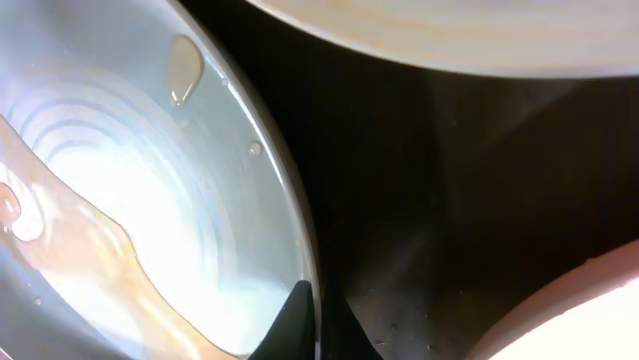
in the picture how much farther away the spot at <107, 132> is than the spot at <371, 65>
Measure in inches. Digits only.
=> 1.6
what's the real distance the spot at <600, 128> to the spot at <371, 65>
Measure in inches. Digits only.
=> 1.8
What's the depth to the spot at <98, 298>, in inches? Digits only.
=> 5.9
What distance separates the spot at <149, 43> from the camera, in inches? Digits only.
=> 3.7
In the actual world, the spot at <107, 132> is how far from the spot at <98, 298>, in inches? Digits only.
=> 3.3
